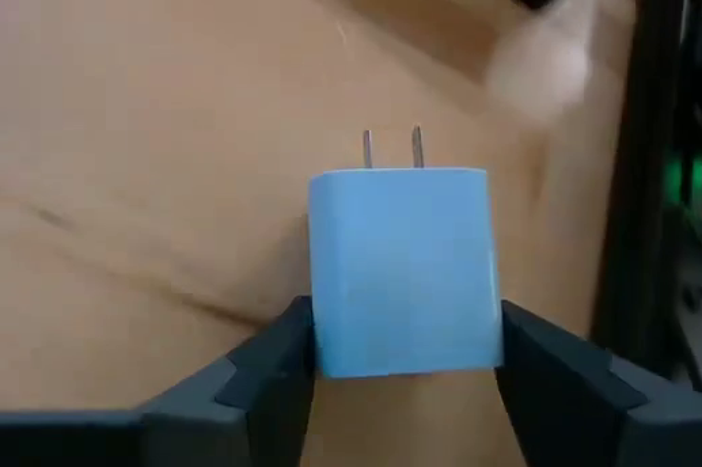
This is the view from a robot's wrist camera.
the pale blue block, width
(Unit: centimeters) ~3.7 centimetres
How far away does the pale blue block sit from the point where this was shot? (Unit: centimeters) ~8.7 centimetres
